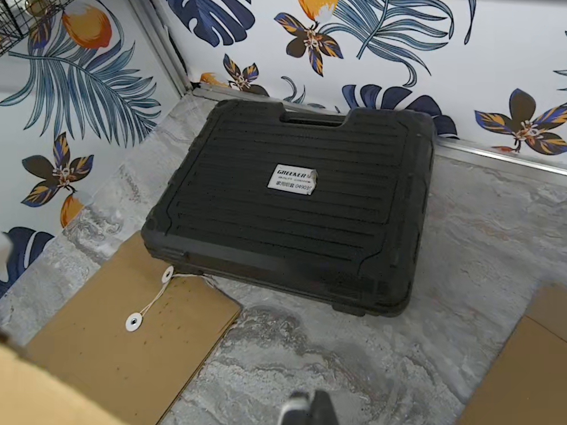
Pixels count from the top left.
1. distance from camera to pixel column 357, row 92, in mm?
658 mm.
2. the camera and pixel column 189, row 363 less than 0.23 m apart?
No.
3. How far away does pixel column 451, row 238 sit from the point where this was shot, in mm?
505 mm.
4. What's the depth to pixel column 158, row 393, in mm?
489 mm.
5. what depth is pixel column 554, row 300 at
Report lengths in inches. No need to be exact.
17 in.
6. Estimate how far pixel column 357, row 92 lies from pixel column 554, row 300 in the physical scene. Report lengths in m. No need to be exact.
0.42 m.
